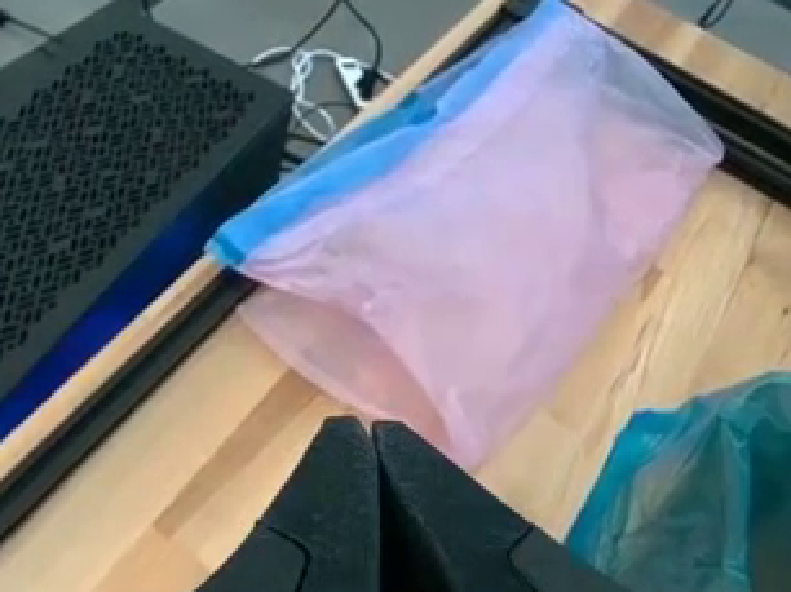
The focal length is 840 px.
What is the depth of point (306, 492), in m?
0.082
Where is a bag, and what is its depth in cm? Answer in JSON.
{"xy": [445, 246], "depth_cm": 54.6}
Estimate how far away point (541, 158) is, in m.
0.612
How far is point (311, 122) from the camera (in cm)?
179.4
